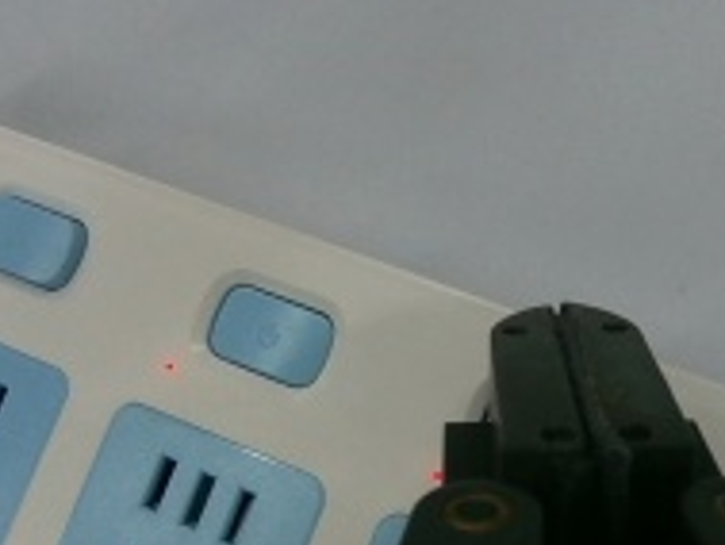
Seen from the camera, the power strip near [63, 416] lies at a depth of 0.13 m.
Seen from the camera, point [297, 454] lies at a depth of 0.12 m.
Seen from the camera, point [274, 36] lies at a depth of 0.17 m.
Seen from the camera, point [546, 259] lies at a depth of 0.14 m.
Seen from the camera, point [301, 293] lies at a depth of 0.12 m.
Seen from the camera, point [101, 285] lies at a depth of 0.13 m.
